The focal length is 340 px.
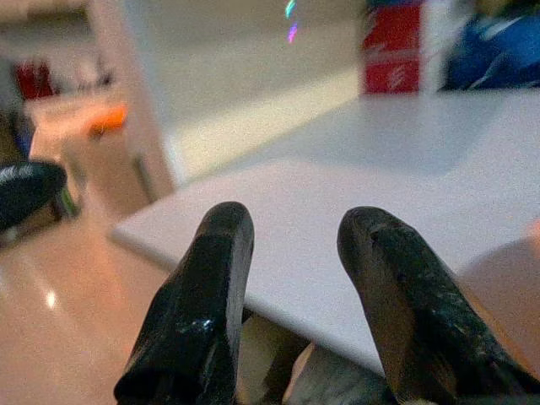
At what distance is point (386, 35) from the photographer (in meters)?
0.874

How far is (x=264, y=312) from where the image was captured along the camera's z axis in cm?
25.8

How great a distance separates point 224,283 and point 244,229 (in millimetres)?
27

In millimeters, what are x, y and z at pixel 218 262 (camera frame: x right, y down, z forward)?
(-10, 13, 68)

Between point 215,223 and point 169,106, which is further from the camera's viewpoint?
point 169,106

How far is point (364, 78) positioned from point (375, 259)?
955 mm

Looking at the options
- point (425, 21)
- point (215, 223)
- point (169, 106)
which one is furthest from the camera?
point (425, 21)

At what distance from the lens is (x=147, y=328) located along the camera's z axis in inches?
2.48

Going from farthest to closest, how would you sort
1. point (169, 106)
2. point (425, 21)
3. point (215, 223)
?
point (425, 21), point (169, 106), point (215, 223)

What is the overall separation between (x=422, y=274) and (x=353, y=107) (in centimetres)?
87.2

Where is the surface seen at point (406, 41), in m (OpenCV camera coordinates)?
(0.344, -0.397, 0.862)

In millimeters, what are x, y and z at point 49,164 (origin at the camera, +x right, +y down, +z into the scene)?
(-107, -17, 164)

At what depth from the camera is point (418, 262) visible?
0.221 feet

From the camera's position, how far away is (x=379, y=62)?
904 millimetres

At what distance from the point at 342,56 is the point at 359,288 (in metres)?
0.872

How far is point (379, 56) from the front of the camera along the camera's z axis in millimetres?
899

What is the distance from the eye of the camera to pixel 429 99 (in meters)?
0.856

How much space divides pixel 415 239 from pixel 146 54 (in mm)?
484

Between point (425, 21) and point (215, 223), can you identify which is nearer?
point (215, 223)

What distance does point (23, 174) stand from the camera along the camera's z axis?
0.500ft

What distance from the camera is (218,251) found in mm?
72

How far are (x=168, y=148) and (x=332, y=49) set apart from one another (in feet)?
1.726
